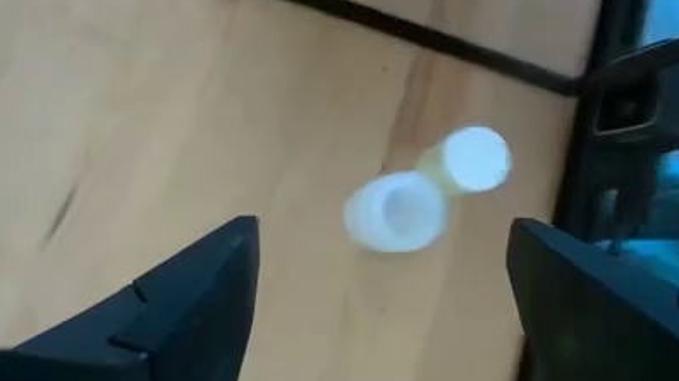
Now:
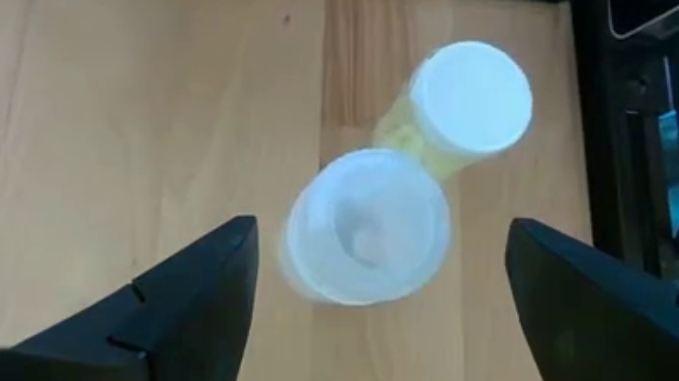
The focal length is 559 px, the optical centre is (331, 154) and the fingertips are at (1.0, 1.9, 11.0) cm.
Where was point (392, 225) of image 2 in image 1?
[415, 215]
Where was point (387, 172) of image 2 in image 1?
[418, 186]
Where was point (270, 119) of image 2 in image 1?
[358, 133]
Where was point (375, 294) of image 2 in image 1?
[397, 247]
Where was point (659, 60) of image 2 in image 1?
[620, 156]
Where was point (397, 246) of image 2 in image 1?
[415, 225]
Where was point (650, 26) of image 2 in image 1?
[615, 133]
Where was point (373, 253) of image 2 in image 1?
[401, 226]
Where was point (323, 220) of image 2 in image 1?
[375, 204]
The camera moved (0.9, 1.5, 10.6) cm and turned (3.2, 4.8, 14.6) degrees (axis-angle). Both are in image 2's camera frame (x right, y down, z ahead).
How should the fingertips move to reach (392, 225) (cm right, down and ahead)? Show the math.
Match in image 1: (415, 215)
Lens distortion: small
Without the rotation = (415, 215) rotated by (-3.2, -4.8, -14.6) degrees = (385, 228)
Shift in x = 385 - 392 = -7 px, too small to triangulate
Estimated depth ≈ 11.8 cm
Right of the camera = (x - centre x) × depth / focal length = (392 - 331) × 11.8 / 559 = 1.3 cm
Down from the camera = (y - centre y) × depth / focal length = (225 - 154) × 11.8 / 559 = 1.5 cm
Offset = (right, down, depth) - fingertips = (1.3, 1.5, 11.8) - (1.0, 1.9, 11.0) = (0.3, -0.4, 0.8) cm
Between the fingers? maybe
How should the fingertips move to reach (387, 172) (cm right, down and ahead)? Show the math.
Match in image 1: (418, 186)
Lens distortion: small
Without the rotation = (418, 186) rotated by (-3.2, -4.8, -14.6) degrees = (380, 200)
Shift in y = 200 - 172 = 28 px
Pixels from centre = 200 - 154 = 46 px
Depth = (focal length × move down - pixels from centre × move ahead) / shift = (559 × 1.5 - 46 × 10.6) / 28 = (838.5 - 487.6) / 28 = 350.9 / 28 = 12.5 cm
Right of the camera = (x - centre x) × depth / focal length = (387 - 331) × 12.5 / 559 = 1.3 cm
Down from the camera = (y - centre y) × depth / focal length = (172 - 154) × 12.5 / 559 = 0.4 cm
Offset = (right, down, depth) - fingertips = (1.3, 0.4, 12.5) - (1.0, 1.9, 11.0) = (0.3, -1.5, 1.5) cm
Between the fingers? no
